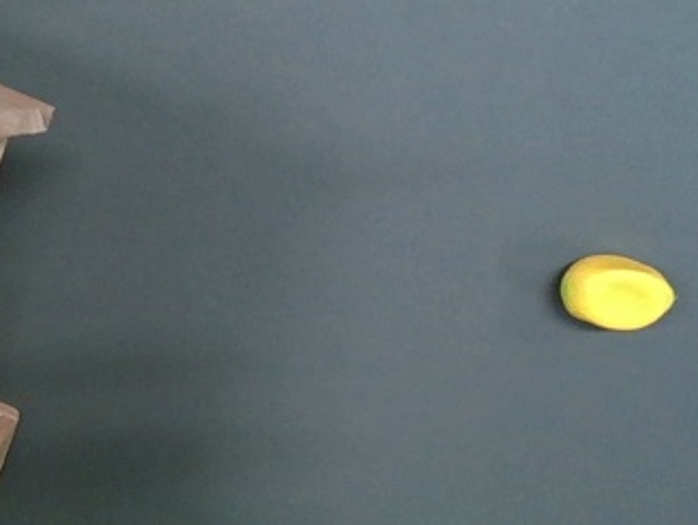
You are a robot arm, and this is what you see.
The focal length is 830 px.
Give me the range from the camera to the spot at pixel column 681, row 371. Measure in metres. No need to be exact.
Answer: Approx. 0.73 metres.
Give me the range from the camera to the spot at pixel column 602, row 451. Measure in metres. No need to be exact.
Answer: Approx. 0.74 metres.
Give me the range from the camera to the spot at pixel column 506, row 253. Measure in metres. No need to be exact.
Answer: Approx. 0.69 metres.
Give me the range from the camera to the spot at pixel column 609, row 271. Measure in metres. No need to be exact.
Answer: Approx. 0.67 metres.
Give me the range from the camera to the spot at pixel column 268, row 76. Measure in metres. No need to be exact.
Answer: Approx. 0.63 metres.
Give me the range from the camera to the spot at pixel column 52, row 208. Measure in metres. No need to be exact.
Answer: Approx. 0.64 metres.
